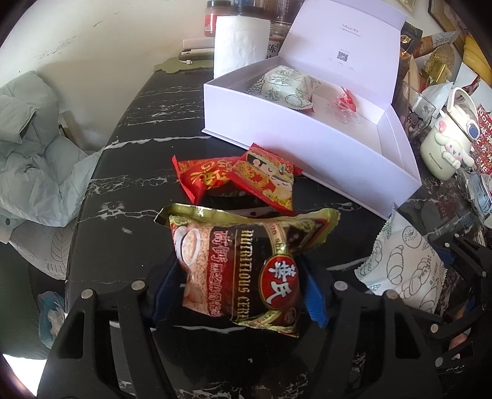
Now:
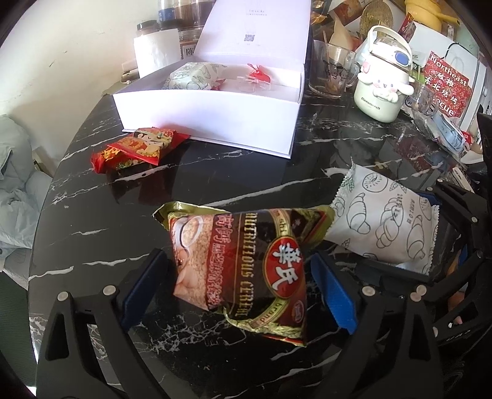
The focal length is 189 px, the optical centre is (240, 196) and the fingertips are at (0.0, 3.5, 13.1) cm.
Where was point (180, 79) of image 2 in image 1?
[280, 87]
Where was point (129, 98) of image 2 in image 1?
[223, 96]
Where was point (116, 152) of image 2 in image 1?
[224, 179]
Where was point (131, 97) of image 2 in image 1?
[225, 95]
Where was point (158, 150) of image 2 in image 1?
[288, 196]
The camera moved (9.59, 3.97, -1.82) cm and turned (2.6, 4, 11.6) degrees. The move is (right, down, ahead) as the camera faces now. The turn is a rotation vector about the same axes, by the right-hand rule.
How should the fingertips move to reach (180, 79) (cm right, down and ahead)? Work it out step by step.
Match in image 1: (280, 87)
Lens distortion: too large to triangulate
Estimated depth ~ 23.1 cm
Right of the camera ~ -8.7 cm
Down from the camera ~ -17.3 cm
Offset = (right, down, depth) - fingertips = (-8.7, -17.3, 23.1) - (0.0, 3.5, 13.1) = (-8.7, -20.8, 10.0) cm
If I closed now, would that point be between the fingertips? no
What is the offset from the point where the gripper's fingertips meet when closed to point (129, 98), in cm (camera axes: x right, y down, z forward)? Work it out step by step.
Match in image 1: (223, 96)
Lens distortion: too large to triangulate
Estimated depth ~ 17.2 cm
Right of the camera ~ -12.9 cm
Down from the camera ~ -11.6 cm
Offset = (right, down, depth) - fingertips = (-12.9, -11.6, 17.2) - (0.0, 3.5, 13.1) = (-12.9, -15.1, 4.1) cm
If I closed now, would that point be between the fingertips? no
